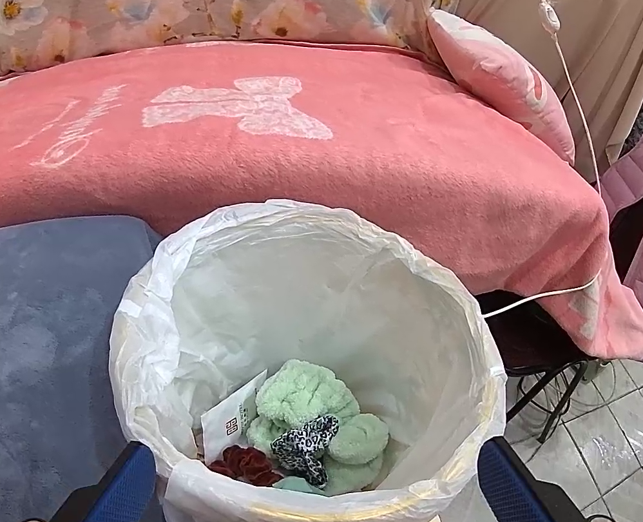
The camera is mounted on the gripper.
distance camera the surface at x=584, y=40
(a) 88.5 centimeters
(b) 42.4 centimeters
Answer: (a)
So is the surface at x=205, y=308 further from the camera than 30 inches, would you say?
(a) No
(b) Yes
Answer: (a)
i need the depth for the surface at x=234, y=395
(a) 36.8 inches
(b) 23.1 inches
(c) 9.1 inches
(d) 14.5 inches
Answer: (d)
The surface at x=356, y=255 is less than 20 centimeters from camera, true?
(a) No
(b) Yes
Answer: (a)
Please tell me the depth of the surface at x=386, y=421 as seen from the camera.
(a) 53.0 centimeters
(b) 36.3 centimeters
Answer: (b)
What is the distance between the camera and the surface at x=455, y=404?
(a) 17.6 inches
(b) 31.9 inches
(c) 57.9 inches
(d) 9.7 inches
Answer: (d)
